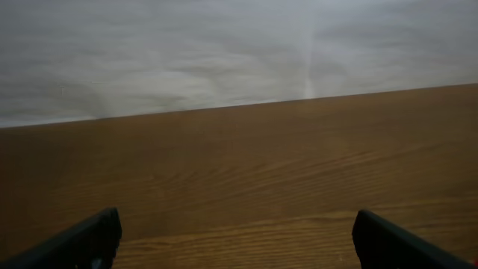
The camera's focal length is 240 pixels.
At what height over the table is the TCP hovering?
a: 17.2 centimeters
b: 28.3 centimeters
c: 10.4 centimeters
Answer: a
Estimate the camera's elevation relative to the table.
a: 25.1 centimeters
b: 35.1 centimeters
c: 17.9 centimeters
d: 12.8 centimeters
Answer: a
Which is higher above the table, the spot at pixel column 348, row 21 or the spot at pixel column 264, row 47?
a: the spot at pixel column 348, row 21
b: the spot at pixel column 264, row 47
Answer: a
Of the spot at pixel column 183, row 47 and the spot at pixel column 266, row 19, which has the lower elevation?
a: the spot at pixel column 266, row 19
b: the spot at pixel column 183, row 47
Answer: b
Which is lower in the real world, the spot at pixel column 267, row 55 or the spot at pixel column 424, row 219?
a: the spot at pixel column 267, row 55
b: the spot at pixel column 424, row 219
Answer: b
